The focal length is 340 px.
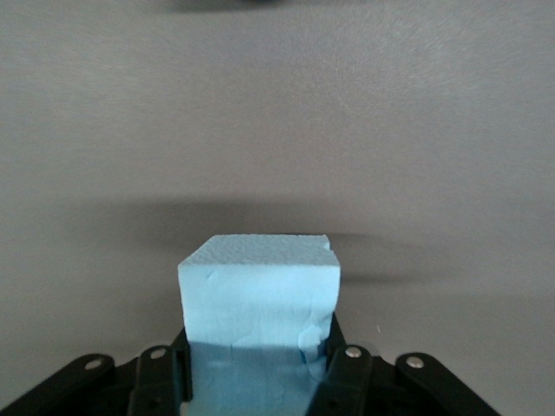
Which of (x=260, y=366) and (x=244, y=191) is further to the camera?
(x=244, y=191)

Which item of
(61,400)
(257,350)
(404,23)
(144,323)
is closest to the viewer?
(61,400)

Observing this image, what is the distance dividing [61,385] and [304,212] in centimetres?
13.8

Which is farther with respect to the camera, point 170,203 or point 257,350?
point 170,203

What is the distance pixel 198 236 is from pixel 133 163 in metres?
0.059

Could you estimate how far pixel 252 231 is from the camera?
0.205 metres

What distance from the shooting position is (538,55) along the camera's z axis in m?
0.172

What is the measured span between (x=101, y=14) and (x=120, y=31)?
0.046 feet

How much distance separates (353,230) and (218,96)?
0.363ft

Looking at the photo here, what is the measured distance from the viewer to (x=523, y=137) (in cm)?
18.0

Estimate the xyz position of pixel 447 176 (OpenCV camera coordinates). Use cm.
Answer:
(9.5, -1.9, 18.8)

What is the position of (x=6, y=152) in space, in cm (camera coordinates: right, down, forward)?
(-17.2, -3.5, 20.9)

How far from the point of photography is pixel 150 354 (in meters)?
0.117

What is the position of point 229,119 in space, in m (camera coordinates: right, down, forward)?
(-0.029, -0.052, 0.193)

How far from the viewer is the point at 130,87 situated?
0.194 metres

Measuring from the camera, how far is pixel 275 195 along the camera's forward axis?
20.0cm

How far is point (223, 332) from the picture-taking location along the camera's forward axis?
13.0cm

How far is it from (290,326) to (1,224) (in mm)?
212

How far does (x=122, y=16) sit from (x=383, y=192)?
0.178 metres

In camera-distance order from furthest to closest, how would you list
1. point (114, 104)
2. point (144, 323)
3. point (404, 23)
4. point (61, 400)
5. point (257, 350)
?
point (144, 323) > point (114, 104) > point (404, 23) > point (257, 350) > point (61, 400)

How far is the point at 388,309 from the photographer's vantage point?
0.208 metres

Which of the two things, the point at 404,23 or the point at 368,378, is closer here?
the point at 368,378

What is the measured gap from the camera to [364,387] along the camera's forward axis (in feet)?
0.309
